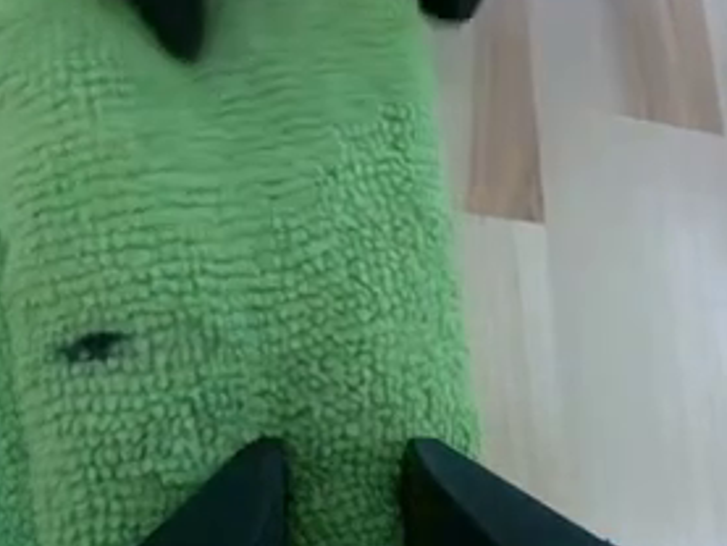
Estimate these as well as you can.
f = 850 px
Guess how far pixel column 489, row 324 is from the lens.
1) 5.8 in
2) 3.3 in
1)
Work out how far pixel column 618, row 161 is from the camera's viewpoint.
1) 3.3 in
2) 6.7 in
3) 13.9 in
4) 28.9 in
2)
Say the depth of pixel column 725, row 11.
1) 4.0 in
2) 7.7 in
2)
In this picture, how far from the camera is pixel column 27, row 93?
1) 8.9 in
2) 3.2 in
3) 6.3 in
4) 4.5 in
4)
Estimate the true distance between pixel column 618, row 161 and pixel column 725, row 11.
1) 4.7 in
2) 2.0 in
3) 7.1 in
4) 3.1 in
2)
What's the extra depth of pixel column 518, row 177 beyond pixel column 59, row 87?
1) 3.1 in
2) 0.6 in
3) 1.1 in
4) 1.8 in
4)
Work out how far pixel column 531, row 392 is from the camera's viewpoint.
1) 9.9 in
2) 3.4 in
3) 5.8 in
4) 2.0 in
3)
